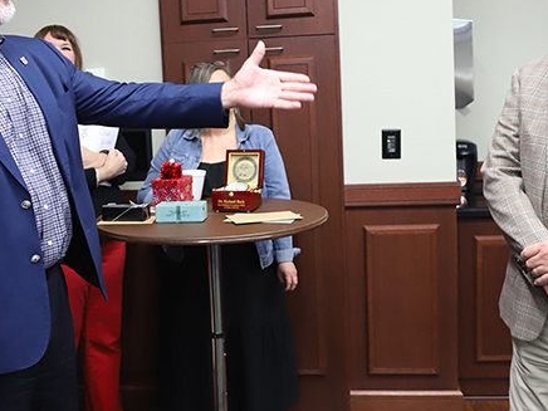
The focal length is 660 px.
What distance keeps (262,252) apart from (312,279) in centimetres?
40

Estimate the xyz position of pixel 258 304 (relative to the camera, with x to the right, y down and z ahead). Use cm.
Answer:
(-6, 38, 256)

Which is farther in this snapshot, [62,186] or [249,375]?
[249,375]

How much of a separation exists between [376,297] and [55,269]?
159cm

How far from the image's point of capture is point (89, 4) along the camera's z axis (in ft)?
9.42

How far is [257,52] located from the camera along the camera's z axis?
1.49 m

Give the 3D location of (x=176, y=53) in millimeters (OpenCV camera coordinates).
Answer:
(-410, -642, 2782)

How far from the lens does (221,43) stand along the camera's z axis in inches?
108

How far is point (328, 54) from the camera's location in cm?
268

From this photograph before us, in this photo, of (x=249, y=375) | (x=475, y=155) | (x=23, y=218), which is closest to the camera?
(x=23, y=218)

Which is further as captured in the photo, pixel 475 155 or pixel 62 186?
pixel 475 155

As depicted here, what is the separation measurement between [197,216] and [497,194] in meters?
0.88

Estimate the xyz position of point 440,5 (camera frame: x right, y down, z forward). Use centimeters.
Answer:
(67, -80, 262)

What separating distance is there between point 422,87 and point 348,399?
134cm

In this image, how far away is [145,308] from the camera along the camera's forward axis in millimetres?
2948

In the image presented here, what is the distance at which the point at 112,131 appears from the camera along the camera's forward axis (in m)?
2.69

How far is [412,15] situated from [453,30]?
0.31 meters

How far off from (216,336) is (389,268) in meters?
0.92

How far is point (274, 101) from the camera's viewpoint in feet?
4.74

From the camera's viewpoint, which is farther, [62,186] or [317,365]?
[317,365]

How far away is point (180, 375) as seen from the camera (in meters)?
2.65

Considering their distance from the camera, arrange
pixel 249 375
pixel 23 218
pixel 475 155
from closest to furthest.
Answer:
pixel 23 218, pixel 249 375, pixel 475 155

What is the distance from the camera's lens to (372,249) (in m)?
2.78
